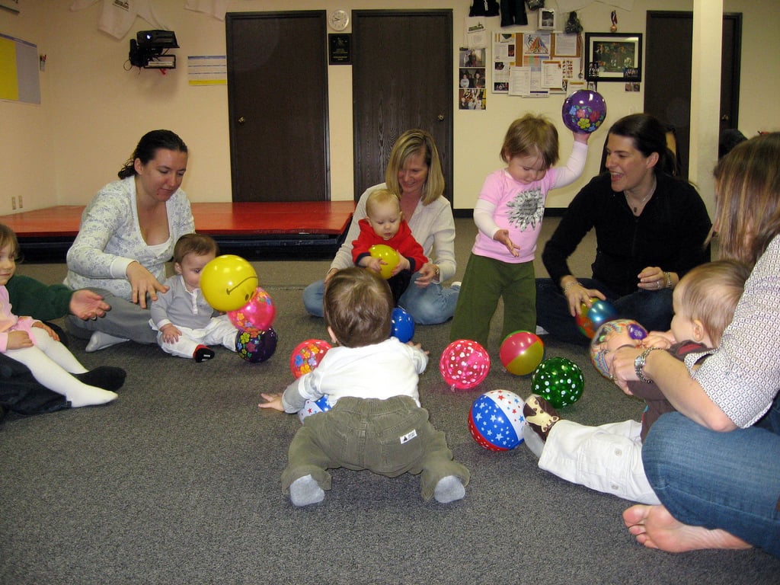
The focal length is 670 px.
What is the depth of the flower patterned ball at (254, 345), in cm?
287.3
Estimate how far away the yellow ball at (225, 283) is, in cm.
281.4
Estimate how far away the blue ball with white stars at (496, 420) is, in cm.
198.3
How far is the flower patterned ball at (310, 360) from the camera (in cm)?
247.9
